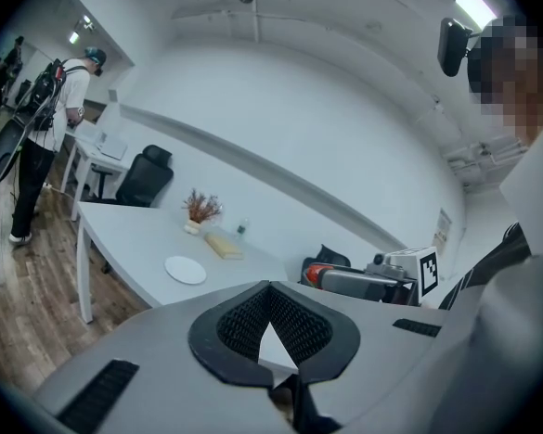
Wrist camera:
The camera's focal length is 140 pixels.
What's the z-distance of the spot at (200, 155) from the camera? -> 48.6 inches
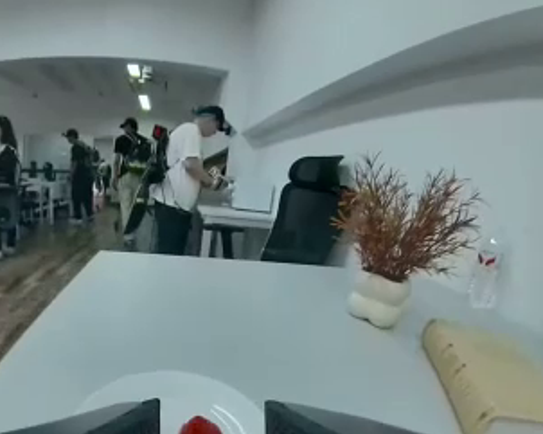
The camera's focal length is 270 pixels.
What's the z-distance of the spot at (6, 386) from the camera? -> 5.2 inches
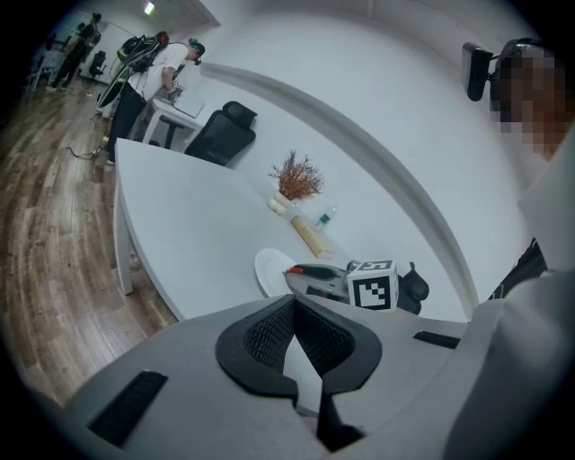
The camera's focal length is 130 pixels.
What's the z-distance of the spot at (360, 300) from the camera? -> 6.6 inches
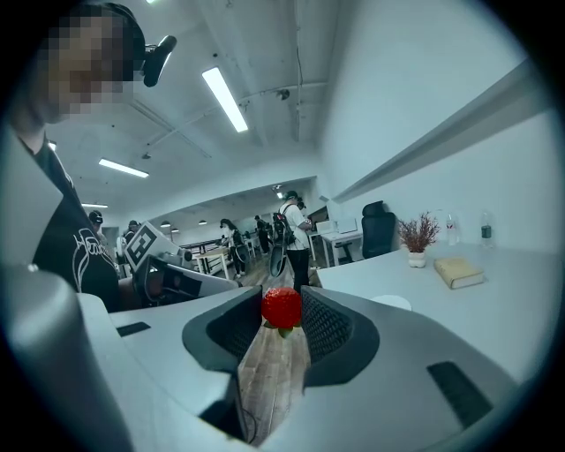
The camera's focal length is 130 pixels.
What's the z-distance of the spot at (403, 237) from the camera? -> 22.0 inches
